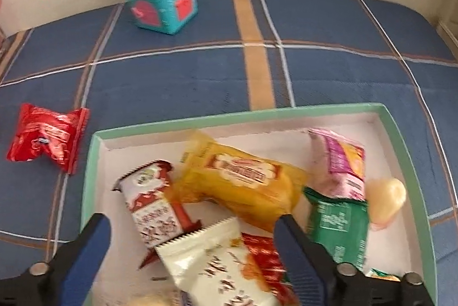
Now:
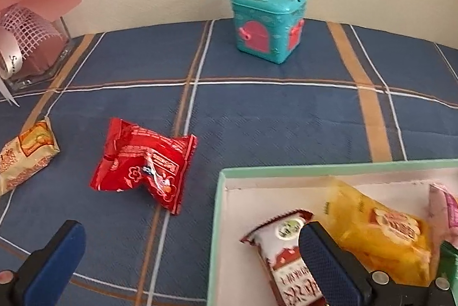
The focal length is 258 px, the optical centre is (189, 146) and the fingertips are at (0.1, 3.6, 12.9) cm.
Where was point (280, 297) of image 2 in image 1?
[140, 236]
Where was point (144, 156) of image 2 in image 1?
[39, 130]
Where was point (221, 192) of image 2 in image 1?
[96, 151]
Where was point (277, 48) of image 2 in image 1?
[165, 21]
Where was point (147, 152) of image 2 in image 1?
[41, 127]
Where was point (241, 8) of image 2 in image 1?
out of view
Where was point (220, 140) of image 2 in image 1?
[107, 109]
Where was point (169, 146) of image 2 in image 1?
[58, 119]
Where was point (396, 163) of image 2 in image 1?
[272, 111]
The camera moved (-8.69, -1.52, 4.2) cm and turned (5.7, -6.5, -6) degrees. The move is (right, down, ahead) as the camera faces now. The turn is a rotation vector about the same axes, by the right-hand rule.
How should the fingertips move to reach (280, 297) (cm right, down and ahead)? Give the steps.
Same point in image 1: (140, 236)
Lens distortion: too large to triangulate
Estimated depth ≈ 14.6 cm
Right of the camera ≈ 6.2 cm
Down from the camera ≈ 10.3 cm
Offset = (right, down, depth) − fingertips = (6.2, 10.3, 14.6) − (0.1, 3.6, 12.9) = (6.1, 6.7, 1.7) cm
Between the fingers? no
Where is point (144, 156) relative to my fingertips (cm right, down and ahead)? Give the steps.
Same point in image 1: (39, 130)
Lens distortion: too large to triangulate
Estimated depth ≈ 20.2 cm
Right of the camera = (x − centre x) × depth ÷ focal length = (144 − 189) × 20.2 ÷ 258 = -3.5 cm
Down from the camera = (y − centre y) × depth ÷ focal length = (156 − 146) × 20.2 ÷ 258 = 0.8 cm
Offset = (right, down, depth) − fingertips = (-3.5, 0.8, 20.2) − (0.1, 3.6, 12.9) = (-3.6, -2.8, 7.3) cm
Between the fingers? no
